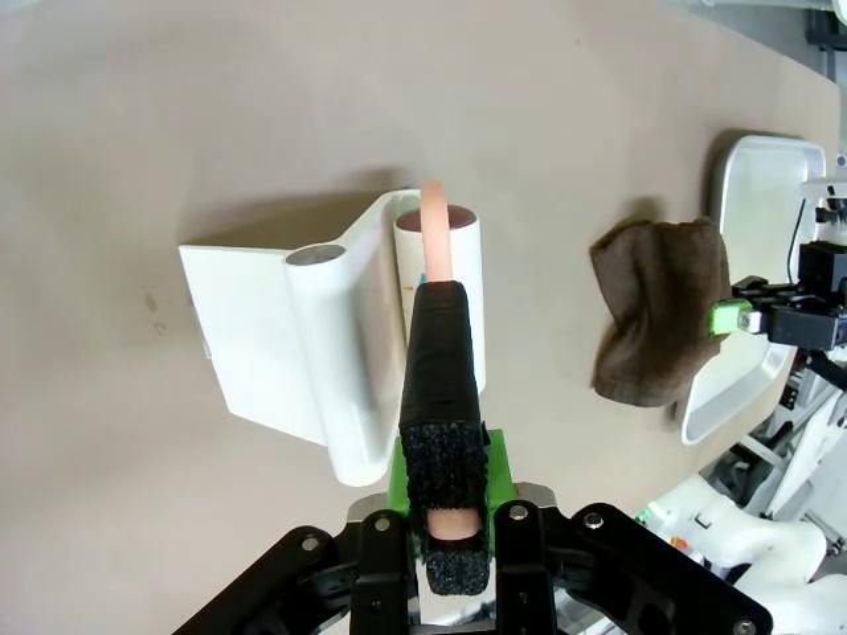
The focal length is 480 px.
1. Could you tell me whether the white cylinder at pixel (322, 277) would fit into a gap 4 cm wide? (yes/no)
Yes
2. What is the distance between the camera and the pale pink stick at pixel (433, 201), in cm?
18.7
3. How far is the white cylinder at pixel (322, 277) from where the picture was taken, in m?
0.165
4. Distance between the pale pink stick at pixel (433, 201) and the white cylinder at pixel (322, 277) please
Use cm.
5.6
